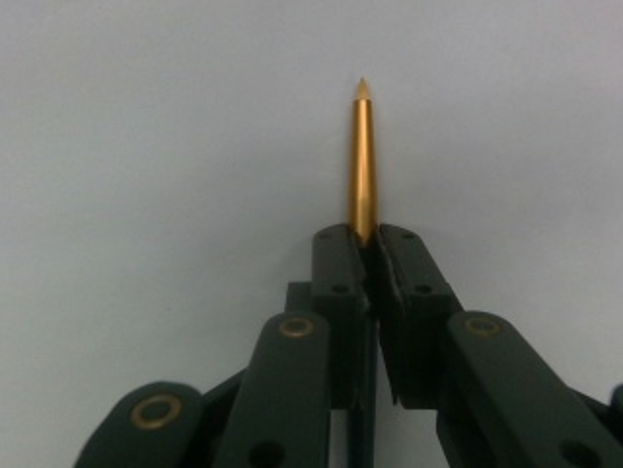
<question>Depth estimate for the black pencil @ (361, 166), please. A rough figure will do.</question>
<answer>4 in</answer>
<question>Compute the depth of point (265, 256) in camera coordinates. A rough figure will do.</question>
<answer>4 in</answer>
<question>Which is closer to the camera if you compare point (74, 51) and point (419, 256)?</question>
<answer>point (419, 256)</answer>
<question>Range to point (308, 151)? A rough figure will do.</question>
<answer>4 in</answer>
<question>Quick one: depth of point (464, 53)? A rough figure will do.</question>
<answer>4 in</answer>
